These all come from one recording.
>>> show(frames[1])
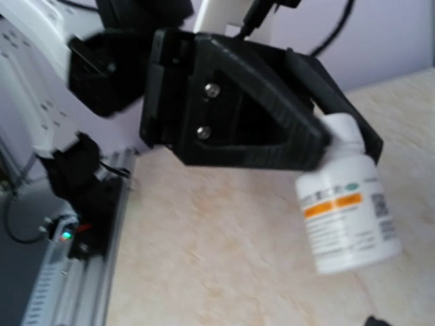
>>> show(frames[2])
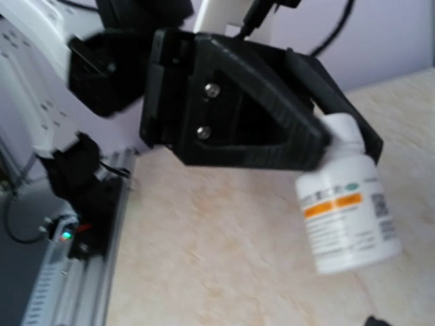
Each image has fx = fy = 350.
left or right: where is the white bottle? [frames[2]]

right

